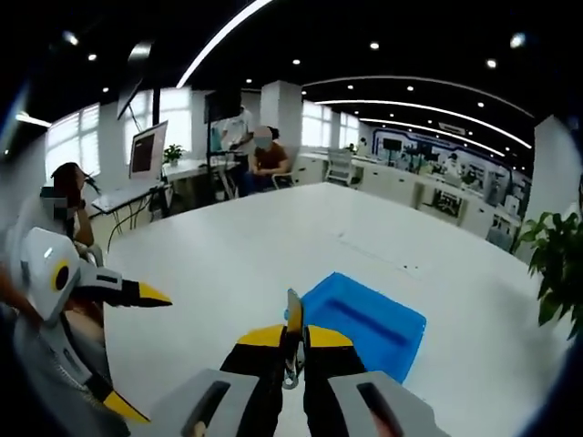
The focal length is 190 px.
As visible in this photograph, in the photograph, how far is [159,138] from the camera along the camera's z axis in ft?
1.748

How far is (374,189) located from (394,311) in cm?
246.2

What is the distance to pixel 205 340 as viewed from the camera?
0.725 feet

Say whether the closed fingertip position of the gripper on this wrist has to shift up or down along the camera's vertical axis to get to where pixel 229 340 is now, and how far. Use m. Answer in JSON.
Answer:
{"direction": "down", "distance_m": 0.093}

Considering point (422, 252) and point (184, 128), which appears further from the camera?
point (184, 128)

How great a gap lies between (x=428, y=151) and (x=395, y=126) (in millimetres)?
1797

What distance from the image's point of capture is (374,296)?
0.844ft

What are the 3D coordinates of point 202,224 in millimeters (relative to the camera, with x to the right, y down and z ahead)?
(-284, -21, 554)

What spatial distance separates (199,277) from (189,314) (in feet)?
0.317

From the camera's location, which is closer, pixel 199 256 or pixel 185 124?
pixel 199 256

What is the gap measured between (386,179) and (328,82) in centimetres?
277.4

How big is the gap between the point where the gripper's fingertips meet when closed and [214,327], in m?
0.191

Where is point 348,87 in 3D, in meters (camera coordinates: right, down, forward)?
(1.242, -3.255, 3.355)

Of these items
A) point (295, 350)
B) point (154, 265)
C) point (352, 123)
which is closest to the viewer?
point (295, 350)

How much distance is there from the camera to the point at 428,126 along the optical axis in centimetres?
372.7

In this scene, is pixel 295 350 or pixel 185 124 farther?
pixel 185 124

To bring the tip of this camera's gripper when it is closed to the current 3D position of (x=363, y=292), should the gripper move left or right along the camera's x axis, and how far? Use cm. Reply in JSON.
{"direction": "right", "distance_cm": 10.3}

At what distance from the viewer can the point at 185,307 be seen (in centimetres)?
27.0

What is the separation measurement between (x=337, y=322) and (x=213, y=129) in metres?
1.908

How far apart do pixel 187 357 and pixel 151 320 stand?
0.331 feet

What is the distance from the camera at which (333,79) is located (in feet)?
9.882

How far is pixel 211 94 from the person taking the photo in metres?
1.473

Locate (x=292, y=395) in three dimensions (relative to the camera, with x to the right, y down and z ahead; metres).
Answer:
(-0.001, 0.192, 0.164)

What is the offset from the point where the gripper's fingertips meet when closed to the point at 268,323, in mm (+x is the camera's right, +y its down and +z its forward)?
(-42, 77, 139)

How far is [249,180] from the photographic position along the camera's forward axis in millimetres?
1974

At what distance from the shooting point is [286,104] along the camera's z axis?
11.542 feet

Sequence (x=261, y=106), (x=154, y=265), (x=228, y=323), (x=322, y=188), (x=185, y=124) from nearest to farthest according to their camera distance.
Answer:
(x=228, y=323), (x=154, y=265), (x=322, y=188), (x=185, y=124), (x=261, y=106)
